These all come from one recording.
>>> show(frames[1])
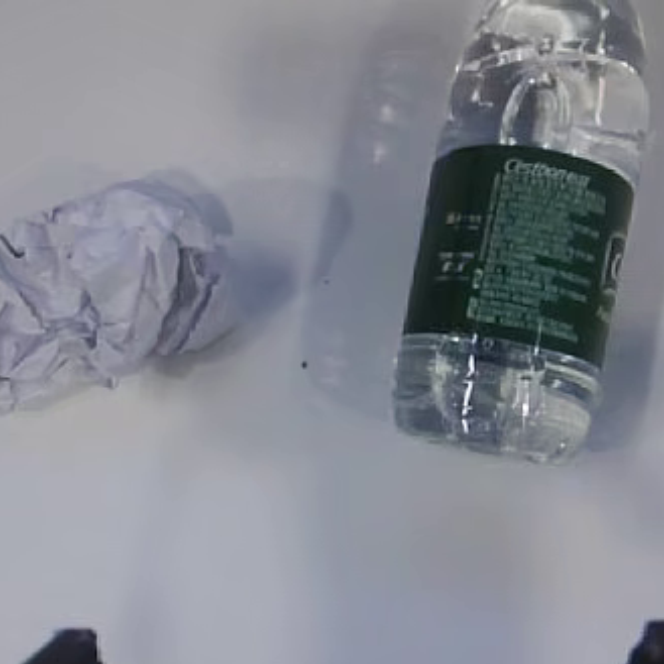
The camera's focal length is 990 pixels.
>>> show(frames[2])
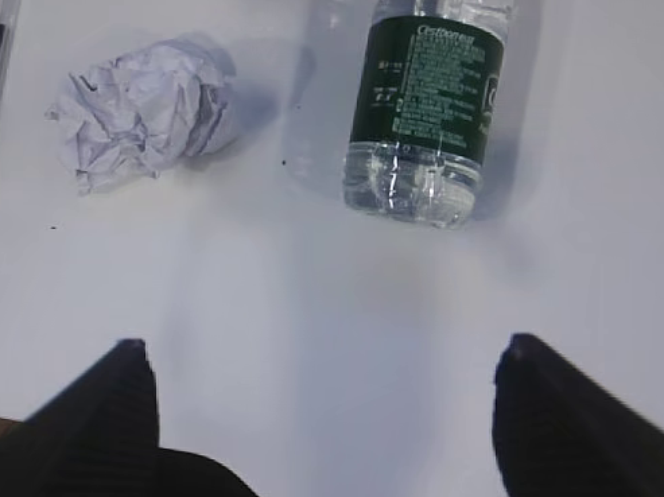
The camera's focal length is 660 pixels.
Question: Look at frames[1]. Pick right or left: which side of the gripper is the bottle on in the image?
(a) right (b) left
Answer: (a)

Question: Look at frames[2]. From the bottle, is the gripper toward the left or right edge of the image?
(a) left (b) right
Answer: (a)

